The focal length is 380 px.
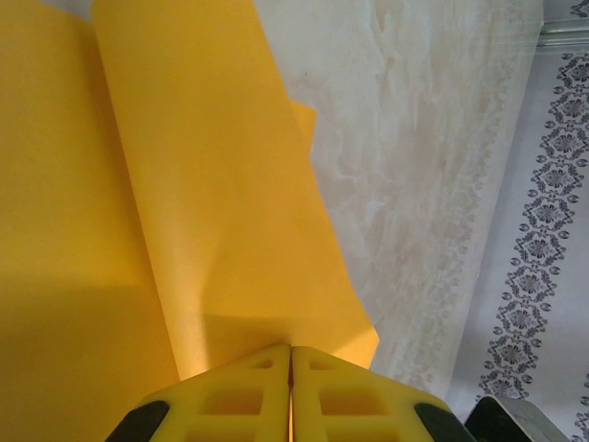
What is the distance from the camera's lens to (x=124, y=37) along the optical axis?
0.199 ft

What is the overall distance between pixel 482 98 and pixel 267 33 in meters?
0.306

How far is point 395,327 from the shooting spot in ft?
0.852

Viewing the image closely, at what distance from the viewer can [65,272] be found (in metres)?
0.068

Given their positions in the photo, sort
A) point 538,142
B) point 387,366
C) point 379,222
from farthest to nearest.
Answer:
point 538,142, point 387,366, point 379,222

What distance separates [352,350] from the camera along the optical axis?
103 mm

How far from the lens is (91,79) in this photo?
0.063 metres

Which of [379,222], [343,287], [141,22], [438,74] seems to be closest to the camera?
[141,22]

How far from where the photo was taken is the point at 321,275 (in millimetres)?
90

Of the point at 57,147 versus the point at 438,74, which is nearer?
the point at 57,147

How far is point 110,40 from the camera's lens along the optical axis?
0.199 feet

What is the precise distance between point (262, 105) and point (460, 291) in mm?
469

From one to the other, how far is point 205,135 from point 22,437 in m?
0.065

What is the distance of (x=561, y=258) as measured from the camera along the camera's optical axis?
599mm

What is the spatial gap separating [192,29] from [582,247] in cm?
70.6

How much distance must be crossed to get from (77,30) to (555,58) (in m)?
0.800

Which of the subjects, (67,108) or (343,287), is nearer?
(67,108)

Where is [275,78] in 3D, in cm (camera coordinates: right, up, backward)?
(-0.4, 2.8, -7.5)

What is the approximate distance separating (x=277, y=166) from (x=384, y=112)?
111mm

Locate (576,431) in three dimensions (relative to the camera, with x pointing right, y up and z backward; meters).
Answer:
(0.418, -0.313, -0.556)

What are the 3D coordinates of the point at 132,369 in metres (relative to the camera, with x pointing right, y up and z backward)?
(-0.037, -0.034, -0.084)

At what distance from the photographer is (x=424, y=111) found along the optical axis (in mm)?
219
